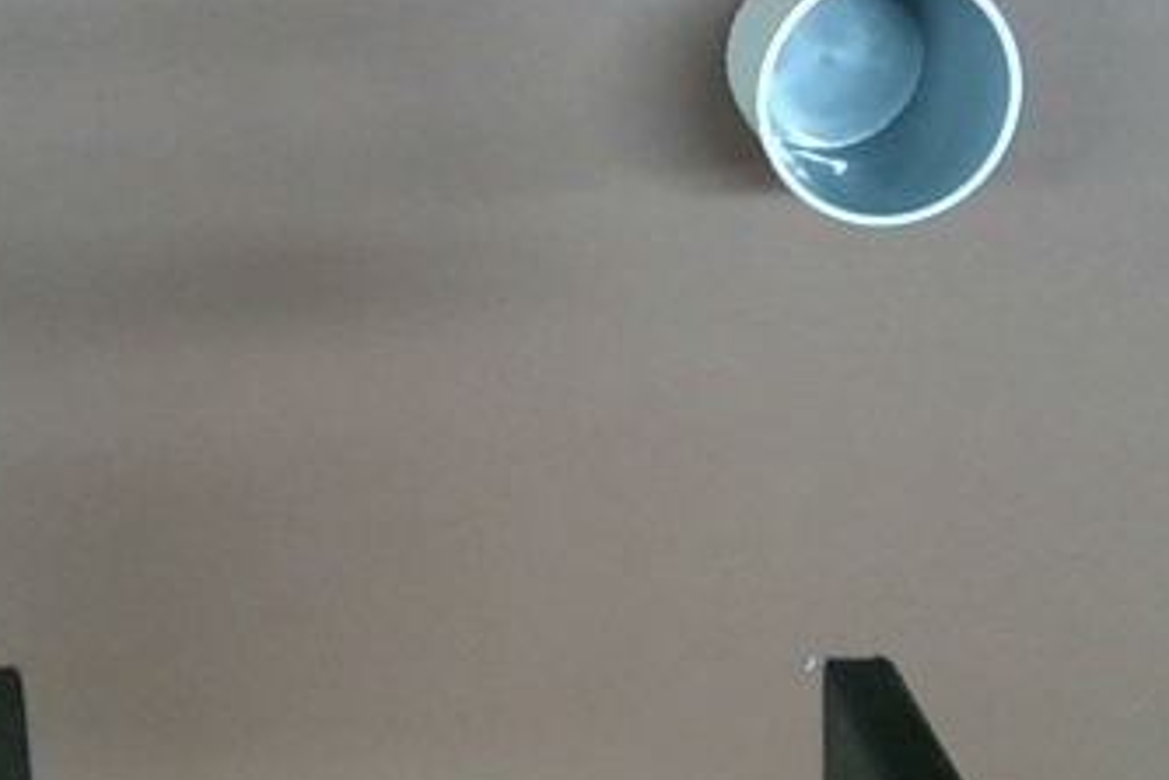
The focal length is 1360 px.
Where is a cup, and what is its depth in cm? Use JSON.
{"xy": [873, 61], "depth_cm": 49.5}
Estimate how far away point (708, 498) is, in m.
0.55
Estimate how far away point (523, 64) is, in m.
0.50
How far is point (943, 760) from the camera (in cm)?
12.5
